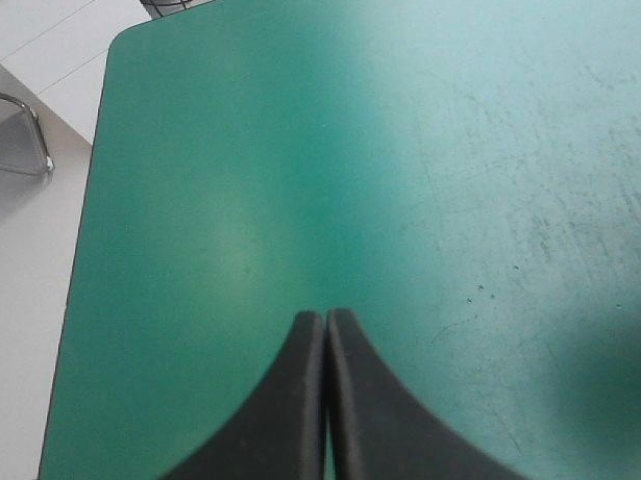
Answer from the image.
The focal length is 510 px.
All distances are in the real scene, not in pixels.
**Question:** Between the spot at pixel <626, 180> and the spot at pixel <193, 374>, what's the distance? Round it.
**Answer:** 36 cm

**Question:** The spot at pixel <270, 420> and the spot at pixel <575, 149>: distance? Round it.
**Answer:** 40 cm

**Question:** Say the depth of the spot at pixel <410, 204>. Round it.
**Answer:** 42 cm

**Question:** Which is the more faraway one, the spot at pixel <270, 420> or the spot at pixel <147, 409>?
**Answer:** the spot at pixel <147, 409>

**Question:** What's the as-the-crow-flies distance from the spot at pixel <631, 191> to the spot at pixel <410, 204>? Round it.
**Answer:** 16 cm

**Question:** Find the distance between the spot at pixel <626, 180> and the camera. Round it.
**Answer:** 38 cm

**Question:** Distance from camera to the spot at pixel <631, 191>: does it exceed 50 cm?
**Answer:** no

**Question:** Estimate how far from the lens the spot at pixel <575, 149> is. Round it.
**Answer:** 40 cm

